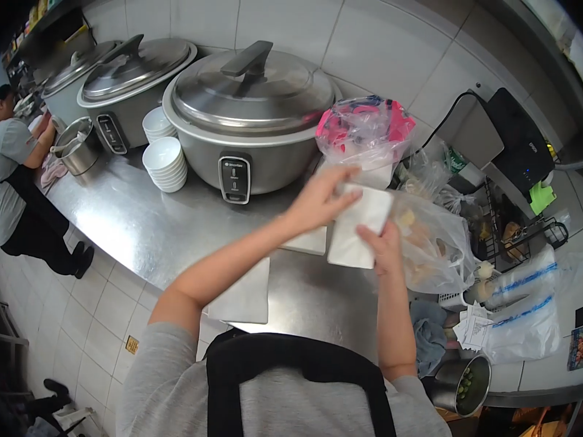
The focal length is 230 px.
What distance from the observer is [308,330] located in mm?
474

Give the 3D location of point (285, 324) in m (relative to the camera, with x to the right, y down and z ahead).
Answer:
(-0.016, 0.245, 0.477)

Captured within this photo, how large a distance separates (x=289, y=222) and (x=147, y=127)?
0.514 meters

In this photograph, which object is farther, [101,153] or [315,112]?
[101,153]

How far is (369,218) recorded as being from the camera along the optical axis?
0.344 metres

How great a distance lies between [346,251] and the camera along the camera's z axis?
363 mm

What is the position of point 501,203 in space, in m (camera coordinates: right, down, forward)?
(0.700, -0.060, 0.500)

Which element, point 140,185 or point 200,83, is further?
point 140,185

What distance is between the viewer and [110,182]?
1.773 ft

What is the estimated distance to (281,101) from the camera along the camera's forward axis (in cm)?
42.1

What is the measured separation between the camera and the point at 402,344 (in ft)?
1.068

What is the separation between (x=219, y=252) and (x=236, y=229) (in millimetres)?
273

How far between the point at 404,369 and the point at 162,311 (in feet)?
1.379

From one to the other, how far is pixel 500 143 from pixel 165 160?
0.768 metres

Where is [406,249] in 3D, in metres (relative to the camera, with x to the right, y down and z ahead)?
(0.280, 0.074, 0.495)

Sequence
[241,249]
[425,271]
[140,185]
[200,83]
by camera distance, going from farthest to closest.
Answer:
[140,185], [425,271], [200,83], [241,249]

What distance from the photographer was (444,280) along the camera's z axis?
1.483 ft

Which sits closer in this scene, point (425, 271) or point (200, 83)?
point (200, 83)

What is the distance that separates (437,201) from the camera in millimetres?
671

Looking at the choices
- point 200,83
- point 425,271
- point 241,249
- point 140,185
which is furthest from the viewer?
point 140,185

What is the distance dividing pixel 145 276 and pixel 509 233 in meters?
1.023

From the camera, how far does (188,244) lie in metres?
0.522

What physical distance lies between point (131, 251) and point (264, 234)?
1.338ft
